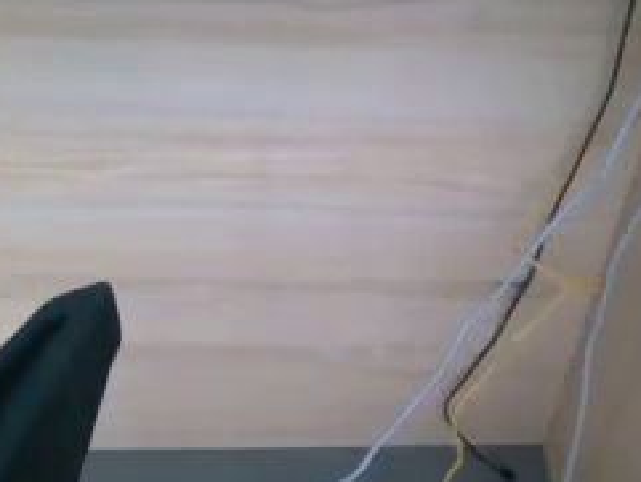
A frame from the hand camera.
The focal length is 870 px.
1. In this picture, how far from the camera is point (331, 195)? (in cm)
Close to 101.2 cm.
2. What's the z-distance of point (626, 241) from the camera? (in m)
I'd estimate 1.005 m.
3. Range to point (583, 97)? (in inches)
I'd say 36.7 in.
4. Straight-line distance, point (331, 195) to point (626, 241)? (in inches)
It's about 13.3 in.
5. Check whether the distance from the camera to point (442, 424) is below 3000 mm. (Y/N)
Y
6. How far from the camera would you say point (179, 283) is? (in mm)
1092 mm, roughly.
